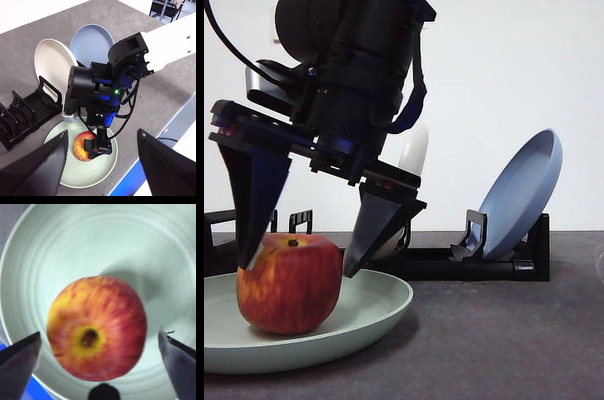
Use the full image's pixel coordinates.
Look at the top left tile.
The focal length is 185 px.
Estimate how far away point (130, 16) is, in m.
1.014
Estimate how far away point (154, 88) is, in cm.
69.4
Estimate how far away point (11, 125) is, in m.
0.527
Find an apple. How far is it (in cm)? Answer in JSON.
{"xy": [80, 147], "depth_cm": 46.5}
